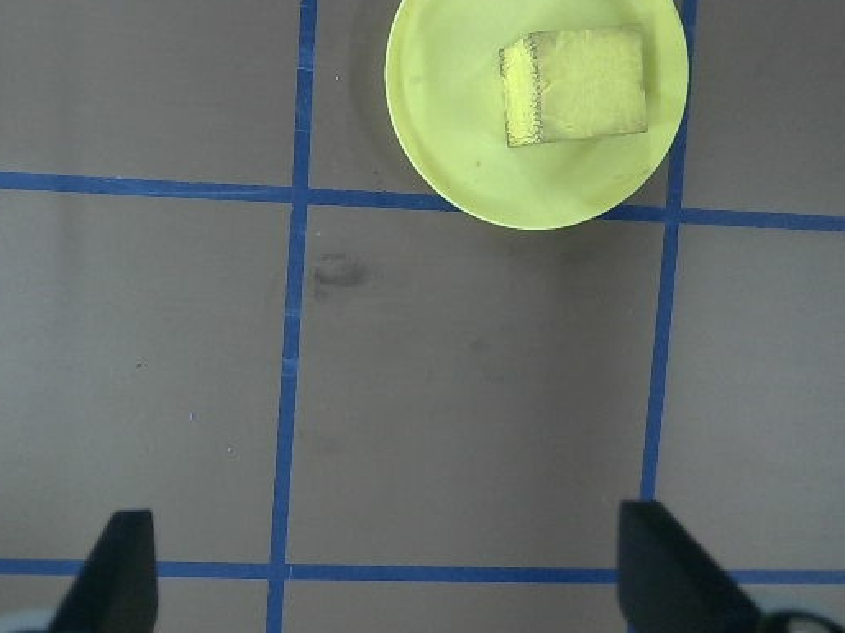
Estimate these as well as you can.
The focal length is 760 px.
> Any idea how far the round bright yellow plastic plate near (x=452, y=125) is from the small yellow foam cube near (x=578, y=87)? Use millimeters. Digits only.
82
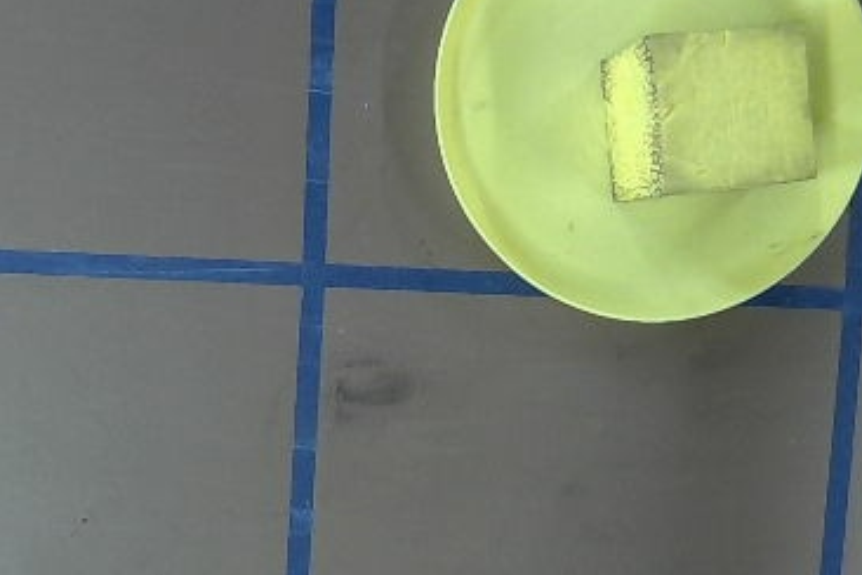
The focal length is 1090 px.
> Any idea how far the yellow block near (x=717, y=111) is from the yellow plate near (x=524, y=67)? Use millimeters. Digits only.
88
